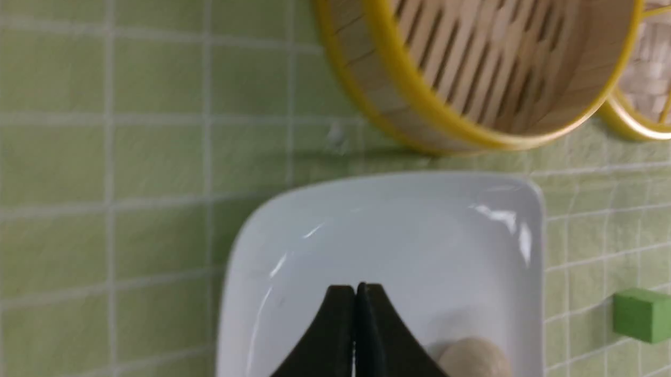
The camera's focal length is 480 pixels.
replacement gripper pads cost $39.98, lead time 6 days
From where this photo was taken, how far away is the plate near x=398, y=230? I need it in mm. Roughly 318 millimeters.
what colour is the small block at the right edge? The small block is green.
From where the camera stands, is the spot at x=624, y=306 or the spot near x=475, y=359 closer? The spot near x=475, y=359.
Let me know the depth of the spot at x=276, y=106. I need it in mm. Roughly 286 millimeters.
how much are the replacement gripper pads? The replacement gripper pads cost $39.98.
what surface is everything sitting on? It's a green surface with a grid of pale lines, like tiles or a checked cloth.
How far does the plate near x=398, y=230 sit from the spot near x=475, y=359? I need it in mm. Roughly 98 millimeters.
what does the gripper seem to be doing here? Probably reaching for the round beige item
